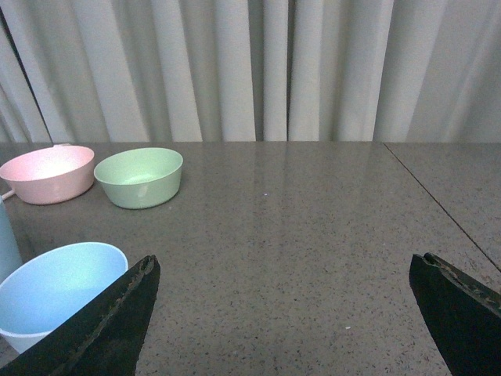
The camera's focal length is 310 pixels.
Measure the sideways offset of the free cup at x=55, y=290 from the jaws. Measure in millimeters. Tell me briefly.
=> Should be 152 mm left.
Up or down from the gripper's aim in the wrist cam: how far to the free cup at x=55, y=290 in millimeters? Answer in a sentence.
=> Nudge it 107 mm down.
How much reach is still needed along the approach axis to get level with the free cup at x=55, y=290 in millimeters? Answer in a sentence.
=> I'd say 84 mm.
